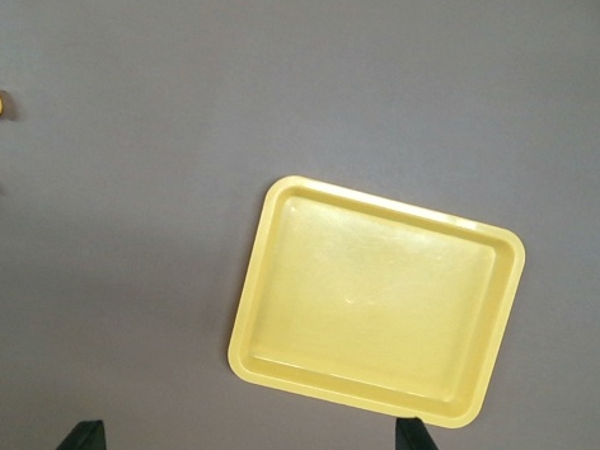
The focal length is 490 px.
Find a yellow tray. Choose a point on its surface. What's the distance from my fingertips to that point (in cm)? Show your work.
Where the fingertips would meet: at (251, 427), depth ≈ 16.4 cm
Yellow tray: at (375, 304), depth ≈ 63.8 cm
Ahead = object depth - fingertip depth = 63.8 - 16.4 = 47.4 cm
Right of the fingertips ≈ 13.0 cm
Down from the fingertips ≈ 1.3 cm
Distance = √(ahead² + right² + down²) = √(47.4² + 13.0² + 1.3²) = 49.2 cm
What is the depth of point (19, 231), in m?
0.617
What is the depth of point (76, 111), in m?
0.605
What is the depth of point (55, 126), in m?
0.606
